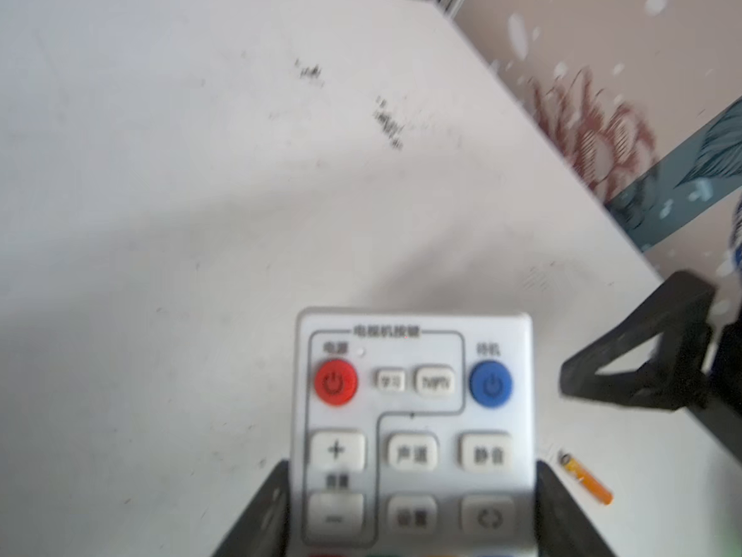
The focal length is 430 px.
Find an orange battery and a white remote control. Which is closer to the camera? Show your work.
Orange battery: pixel (591, 487), depth ≈ 32.7 cm
White remote control: pixel (410, 544), depth ≈ 7.7 cm
Comparison: 7.7 < 32.7
Closer to the camera: white remote control
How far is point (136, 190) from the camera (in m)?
0.270
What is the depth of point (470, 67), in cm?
62.7
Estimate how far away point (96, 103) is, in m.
0.289
